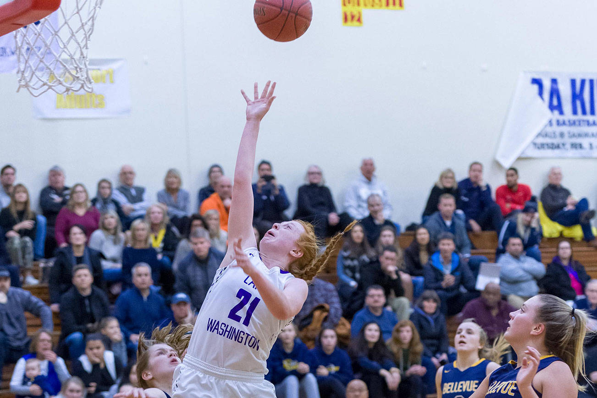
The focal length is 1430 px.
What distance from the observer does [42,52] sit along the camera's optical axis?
31.5ft

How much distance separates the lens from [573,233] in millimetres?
21234

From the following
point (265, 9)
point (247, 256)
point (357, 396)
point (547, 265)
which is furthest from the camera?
point (547, 265)

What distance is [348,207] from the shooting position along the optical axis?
20.4 metres

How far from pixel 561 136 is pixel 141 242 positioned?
33.4ft

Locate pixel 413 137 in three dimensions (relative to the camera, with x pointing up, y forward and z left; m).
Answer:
(0.98, 22.77, -1.83)

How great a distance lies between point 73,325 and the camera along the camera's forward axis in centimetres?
1420

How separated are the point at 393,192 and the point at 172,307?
8495 mm

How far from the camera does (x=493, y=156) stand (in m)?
23.4

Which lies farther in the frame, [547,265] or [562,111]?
[562,111]

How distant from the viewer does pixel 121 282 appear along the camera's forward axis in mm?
15937

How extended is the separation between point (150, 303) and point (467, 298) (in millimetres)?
4162

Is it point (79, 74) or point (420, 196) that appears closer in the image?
point (79, 74)

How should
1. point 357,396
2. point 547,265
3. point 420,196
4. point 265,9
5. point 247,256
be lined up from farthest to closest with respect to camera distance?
point 420,196, point 547,265, point 357,396, point 265,9, point 247,256

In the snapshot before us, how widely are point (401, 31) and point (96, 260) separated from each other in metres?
8.71

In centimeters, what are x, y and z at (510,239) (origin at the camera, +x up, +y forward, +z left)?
(-51, 1812, -269)

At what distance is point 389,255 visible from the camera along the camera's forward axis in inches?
642

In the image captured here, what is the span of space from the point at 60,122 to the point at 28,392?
7.91 metres

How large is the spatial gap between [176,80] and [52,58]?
33.4ft

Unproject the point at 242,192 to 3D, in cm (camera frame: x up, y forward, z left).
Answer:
(3, 614, 24)

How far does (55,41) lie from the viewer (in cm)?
987

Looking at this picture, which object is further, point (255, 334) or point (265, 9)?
point (265, 9)

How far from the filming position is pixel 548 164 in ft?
77.6
